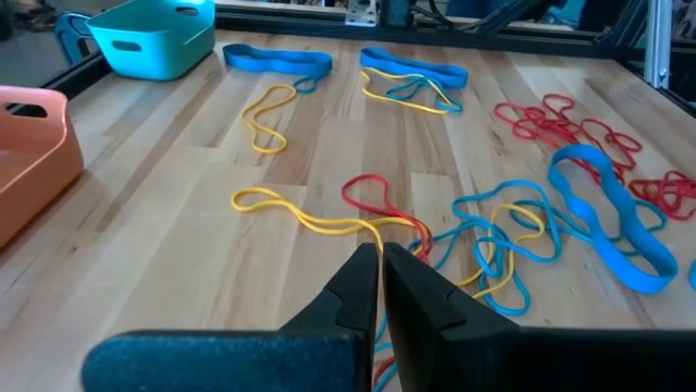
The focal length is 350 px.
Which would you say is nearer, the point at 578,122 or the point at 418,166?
the point at 418,166

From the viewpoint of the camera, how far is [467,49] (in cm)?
56.2

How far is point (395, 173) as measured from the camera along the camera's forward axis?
1.030 ft

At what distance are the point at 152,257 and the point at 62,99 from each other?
145 millimetres

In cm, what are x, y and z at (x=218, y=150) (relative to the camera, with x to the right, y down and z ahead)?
(-12.2, -4.5, 32.5)

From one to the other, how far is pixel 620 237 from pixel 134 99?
0.48 metres

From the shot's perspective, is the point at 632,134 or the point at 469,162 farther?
the point at 632,134

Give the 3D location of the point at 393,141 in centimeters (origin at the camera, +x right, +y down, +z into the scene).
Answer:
(4.3, -5.8, 35.2)

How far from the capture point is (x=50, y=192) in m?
0.26

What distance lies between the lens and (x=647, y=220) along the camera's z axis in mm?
284

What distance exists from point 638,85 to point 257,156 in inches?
21.14

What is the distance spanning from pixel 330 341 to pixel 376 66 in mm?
488

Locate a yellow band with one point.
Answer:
(315, 222)

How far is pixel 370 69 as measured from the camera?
1.570ft

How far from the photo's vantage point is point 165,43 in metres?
0.39

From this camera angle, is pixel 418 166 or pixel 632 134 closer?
pixel 418 166

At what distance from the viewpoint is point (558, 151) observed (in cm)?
33.8

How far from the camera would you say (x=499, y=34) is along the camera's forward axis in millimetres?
572
